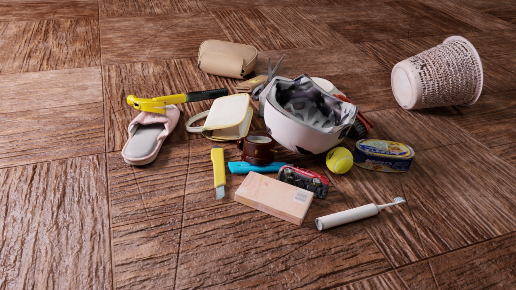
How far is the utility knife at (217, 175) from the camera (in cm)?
88.1
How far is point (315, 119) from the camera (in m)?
0.870
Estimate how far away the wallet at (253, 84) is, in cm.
119.6
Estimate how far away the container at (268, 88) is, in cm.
109.0
